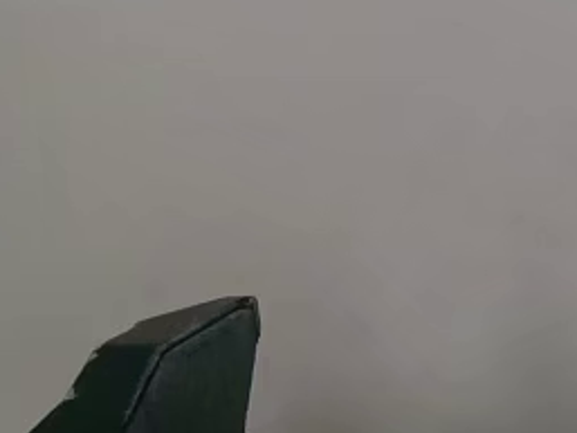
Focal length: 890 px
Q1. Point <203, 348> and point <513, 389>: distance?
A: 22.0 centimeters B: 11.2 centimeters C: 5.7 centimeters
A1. B

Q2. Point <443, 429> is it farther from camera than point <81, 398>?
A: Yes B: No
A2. A

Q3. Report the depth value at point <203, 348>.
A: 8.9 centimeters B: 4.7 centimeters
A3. A

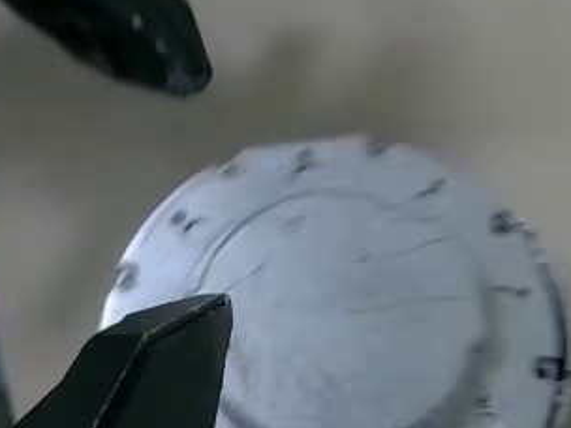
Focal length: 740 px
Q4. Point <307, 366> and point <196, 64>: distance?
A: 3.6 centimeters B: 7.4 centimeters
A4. B

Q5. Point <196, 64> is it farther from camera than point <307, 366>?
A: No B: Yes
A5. B

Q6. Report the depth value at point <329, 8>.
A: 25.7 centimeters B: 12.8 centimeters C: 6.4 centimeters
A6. A

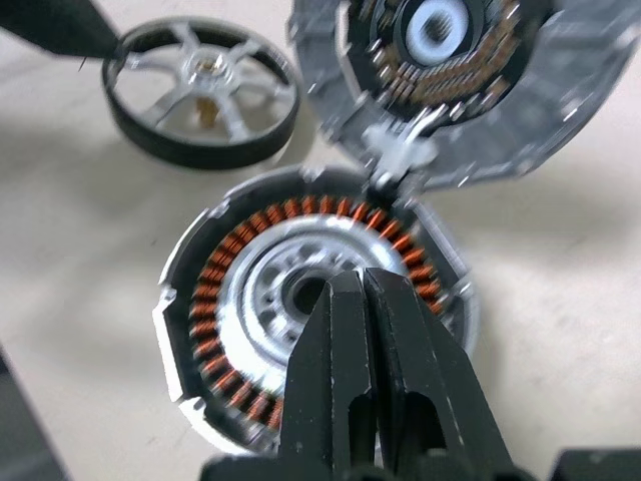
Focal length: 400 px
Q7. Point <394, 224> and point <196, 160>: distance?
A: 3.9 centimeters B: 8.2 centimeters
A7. B

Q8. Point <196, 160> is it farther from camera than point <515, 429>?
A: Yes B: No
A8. A

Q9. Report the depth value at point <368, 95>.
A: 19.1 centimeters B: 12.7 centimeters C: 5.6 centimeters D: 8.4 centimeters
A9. B

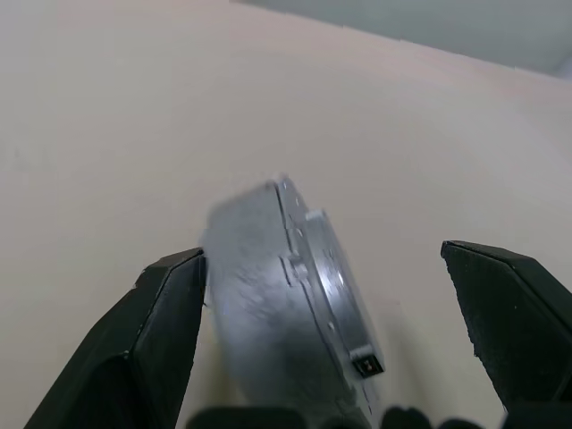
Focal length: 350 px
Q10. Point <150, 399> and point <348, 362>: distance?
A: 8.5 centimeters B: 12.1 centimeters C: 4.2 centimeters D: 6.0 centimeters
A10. C

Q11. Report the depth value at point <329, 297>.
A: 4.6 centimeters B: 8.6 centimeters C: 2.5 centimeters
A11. B

